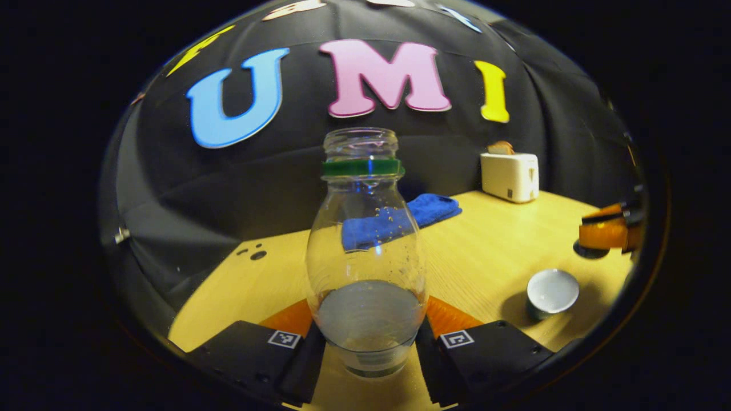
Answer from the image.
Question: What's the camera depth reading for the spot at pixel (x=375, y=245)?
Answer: Approx. 2.9 inches.

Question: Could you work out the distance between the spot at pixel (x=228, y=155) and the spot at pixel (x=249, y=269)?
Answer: Approx. 13.4 inches.

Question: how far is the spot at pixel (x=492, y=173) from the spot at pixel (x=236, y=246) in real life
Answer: Approx. 36.3 inches.

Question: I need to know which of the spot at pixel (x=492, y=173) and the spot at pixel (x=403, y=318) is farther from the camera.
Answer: The spot at pixel (x=492, y=173).

